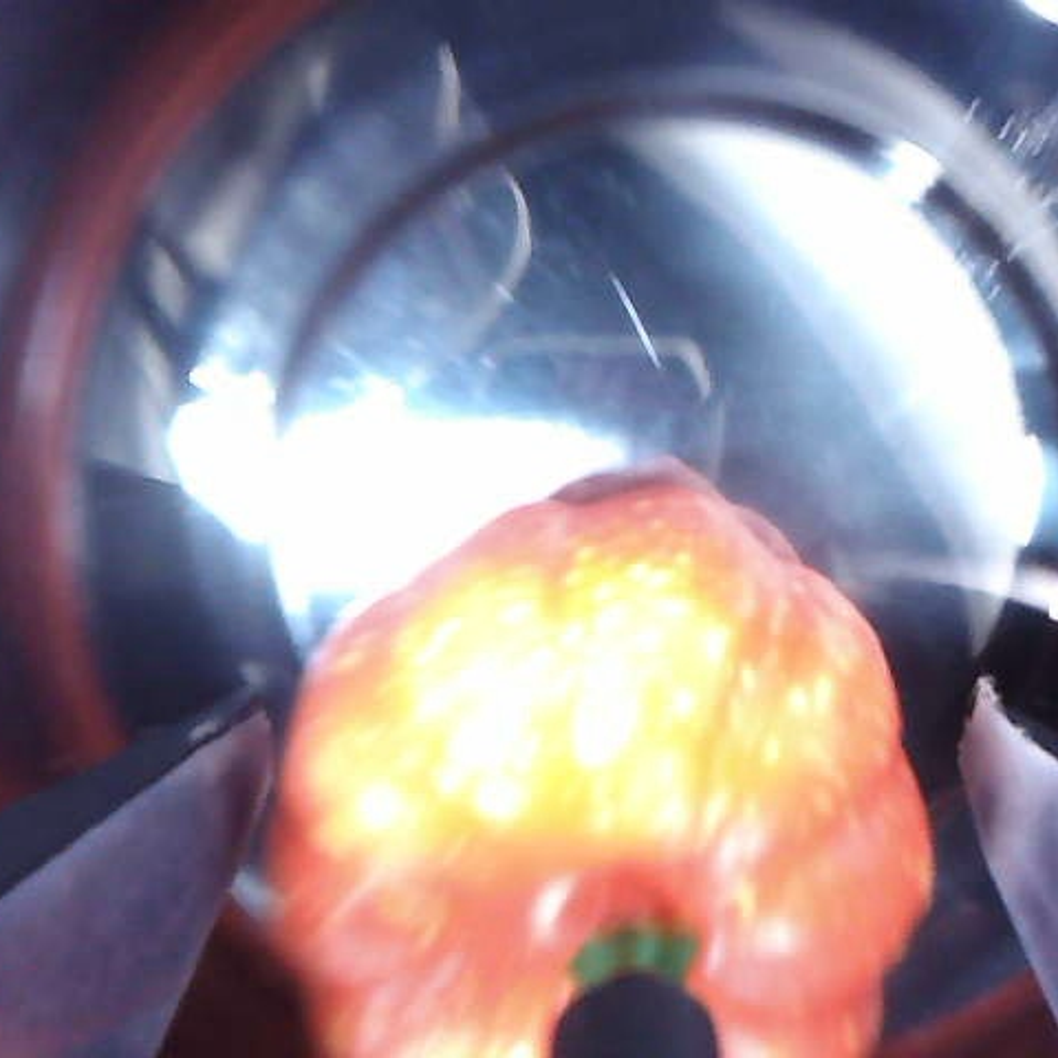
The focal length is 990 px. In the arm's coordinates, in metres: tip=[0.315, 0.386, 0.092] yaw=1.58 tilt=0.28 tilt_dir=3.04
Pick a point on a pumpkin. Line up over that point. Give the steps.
Pumpkin: pixel (602, 752)
Going straight down, the gripper lands at: (618, 717)
Error right in the picture ~ -0.003 m
Error up in the picture ~ 0.007 m (as if seen from straight overhead; perspective puts the point's pixel below the landing spot)
Picture right, in the arm's axes = (cos(yaw), sin(yaw)) = (cos(1.58), sin(1.58)) = (-0.009, 1.000)
Picture up, in the arm's axes = (-sin(yaw), cos(yaw)) = (-1.000, -0.009)
Move = error right * picture right + error up * picture up = -0.003 * (-0.009, 1.000) + 0.007 * (-1.000, -0.009) = (-0.007, -0.003) m
Goal = tip + move = (0.315, 0.386) + (-0.007, -0.003) = (0.308, 0.383) m
Distance to move = sqrt((-0.007)**2 + (-0.003)**2) = 0.008 m
Lined up before the move (within 0.02 m)? 0.008 < 0.02, so yes
